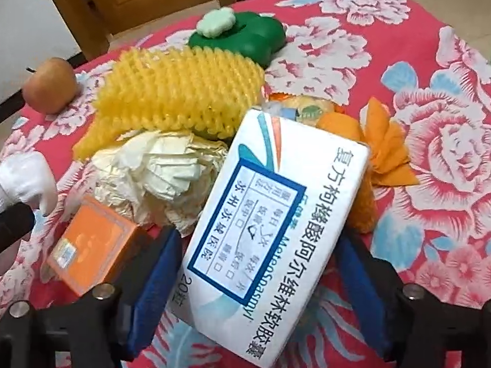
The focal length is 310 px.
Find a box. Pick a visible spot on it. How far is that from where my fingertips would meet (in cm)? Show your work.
Where the fingertips would meet: pixel (258, 237), depth ≈ 12.9 cm
Box: pixel (273, 217), depth ≈ 10.5 cm
Ahead = object depth - fingertip depth = 10.5 - 12.9 = -2.4 cm
Right of the fingertips ≈ 0.5 cm
Down from the fingertips ≈ -1.4 cm
Straight-line distance = √(ahead² + right² + down²) = √((-2.4)² + 0.5² + (-1.4)²) = 2.8 cm
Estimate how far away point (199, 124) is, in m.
0.14
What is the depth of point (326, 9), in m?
0.31
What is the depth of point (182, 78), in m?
0.14
